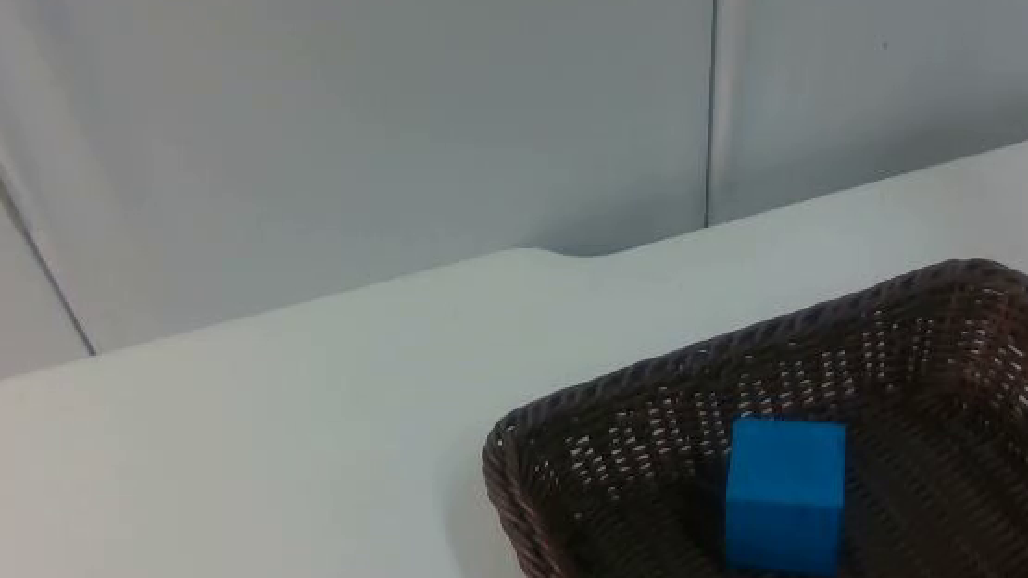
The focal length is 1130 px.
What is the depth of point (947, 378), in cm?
58.9
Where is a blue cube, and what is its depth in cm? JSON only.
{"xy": [786, 495], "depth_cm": 49.0}
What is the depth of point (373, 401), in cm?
64.6
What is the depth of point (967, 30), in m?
0.704
